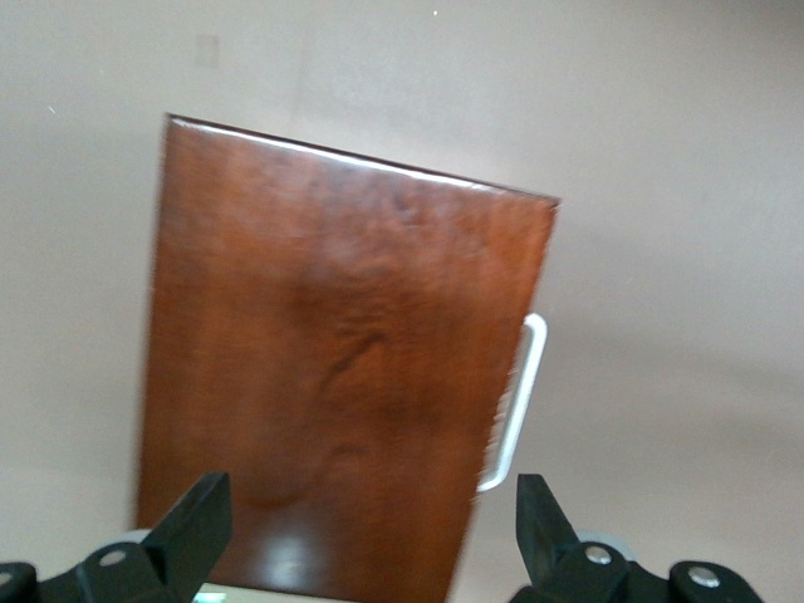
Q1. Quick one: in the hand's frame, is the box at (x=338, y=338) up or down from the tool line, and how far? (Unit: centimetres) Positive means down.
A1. -2.5

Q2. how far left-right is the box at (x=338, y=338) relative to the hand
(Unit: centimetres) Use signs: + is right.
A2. -3.7

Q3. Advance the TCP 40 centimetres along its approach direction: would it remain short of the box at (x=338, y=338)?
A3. No

